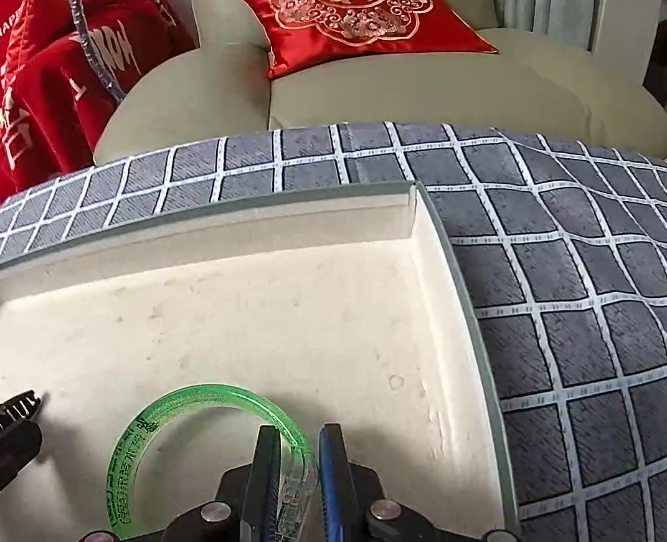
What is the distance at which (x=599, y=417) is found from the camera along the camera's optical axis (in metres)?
0.126

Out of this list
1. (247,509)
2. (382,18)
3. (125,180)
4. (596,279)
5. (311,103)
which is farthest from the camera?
(382,18)

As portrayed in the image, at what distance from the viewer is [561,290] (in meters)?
0.166

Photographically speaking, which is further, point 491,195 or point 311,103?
point 311,103

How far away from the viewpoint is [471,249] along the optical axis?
18.4 cm

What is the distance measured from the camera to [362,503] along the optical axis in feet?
0.241

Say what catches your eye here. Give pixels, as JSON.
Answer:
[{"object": "green bangle", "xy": [132, 446]}]

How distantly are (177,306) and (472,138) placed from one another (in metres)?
0.212

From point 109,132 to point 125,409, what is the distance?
18.80 inches

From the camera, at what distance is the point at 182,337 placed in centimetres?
15.8

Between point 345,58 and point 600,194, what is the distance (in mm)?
504

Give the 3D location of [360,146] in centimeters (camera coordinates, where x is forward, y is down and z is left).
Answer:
(24.5, -8.3, -1.9)

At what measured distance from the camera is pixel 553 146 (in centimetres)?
24.5

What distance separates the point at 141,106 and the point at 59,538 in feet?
1.811

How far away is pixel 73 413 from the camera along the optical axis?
0.446 ft

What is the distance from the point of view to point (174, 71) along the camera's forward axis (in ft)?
1.793

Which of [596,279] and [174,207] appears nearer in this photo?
[596,279]

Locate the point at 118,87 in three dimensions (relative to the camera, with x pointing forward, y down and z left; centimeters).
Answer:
(57.3, -36.2, 37.9)
